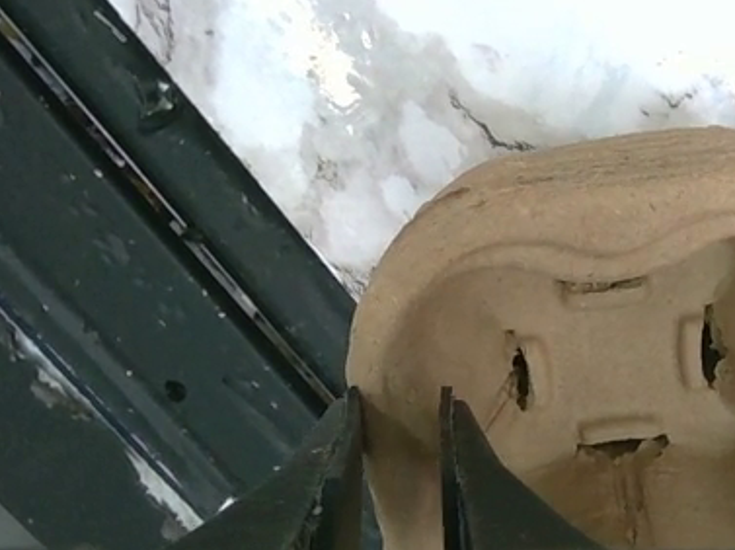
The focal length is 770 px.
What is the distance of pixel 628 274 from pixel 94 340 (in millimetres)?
191

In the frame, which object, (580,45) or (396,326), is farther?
(580,45)

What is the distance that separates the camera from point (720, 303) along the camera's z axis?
17.0 centimetres

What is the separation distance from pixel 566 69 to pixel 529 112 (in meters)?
0.015

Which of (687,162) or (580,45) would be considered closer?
(687,162)

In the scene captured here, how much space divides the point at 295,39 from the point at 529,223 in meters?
0.115

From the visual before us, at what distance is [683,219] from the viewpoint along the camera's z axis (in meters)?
0.122

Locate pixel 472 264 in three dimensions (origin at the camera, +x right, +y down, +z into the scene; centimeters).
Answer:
(1.8, -0.2, 13.2)

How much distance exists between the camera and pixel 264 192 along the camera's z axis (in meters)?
0.245

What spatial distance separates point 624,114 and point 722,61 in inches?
1.08

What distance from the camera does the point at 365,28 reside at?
0.210 meters

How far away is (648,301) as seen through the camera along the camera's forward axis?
0.572 feet

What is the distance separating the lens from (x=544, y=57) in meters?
0.202

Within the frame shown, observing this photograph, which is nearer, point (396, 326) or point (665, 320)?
point (396, 326)

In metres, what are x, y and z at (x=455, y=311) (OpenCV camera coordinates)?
(0.018, 0.008, 0.159)

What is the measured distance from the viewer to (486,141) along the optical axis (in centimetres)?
21.2

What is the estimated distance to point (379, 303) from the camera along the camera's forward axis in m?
0.137
